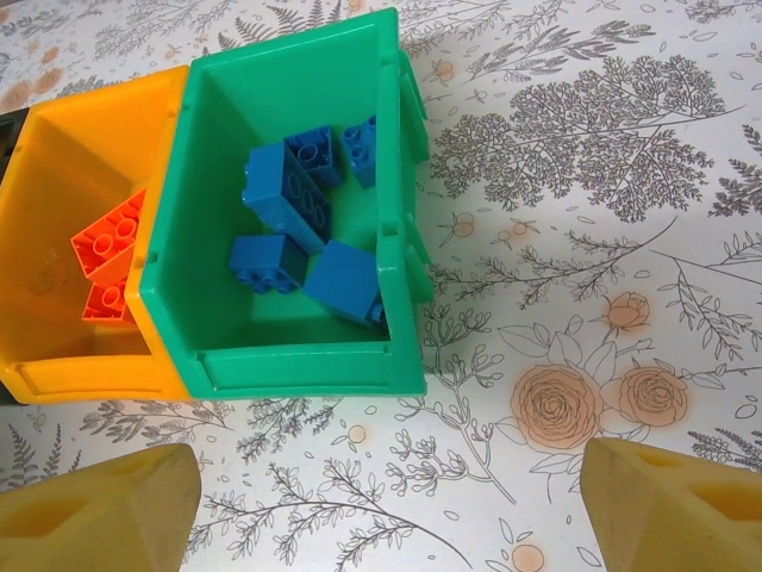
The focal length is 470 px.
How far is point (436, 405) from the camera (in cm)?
22.9
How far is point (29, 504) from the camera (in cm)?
7.0
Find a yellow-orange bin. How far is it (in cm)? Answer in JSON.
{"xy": [93, 148], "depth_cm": 31.2}
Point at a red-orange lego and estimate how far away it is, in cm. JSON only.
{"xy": [104, 247], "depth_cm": 27.7}
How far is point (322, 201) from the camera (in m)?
0.271
